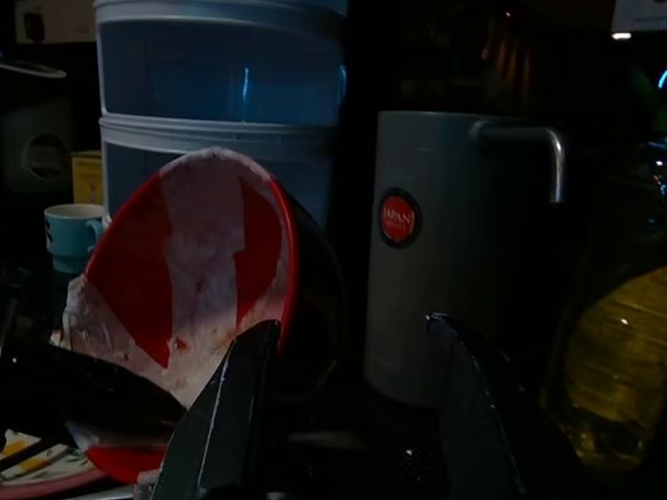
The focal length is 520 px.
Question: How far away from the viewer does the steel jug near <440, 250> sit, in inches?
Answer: About 15.4 in from the camera.

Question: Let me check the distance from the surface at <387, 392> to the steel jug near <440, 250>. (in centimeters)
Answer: Best guess: 13.9 cm.

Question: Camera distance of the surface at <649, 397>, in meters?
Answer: 0.376 m.

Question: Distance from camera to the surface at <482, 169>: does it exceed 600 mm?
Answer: No.

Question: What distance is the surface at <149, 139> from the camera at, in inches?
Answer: That's 16.8 in.

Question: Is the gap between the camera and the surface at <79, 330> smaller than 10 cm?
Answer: No.

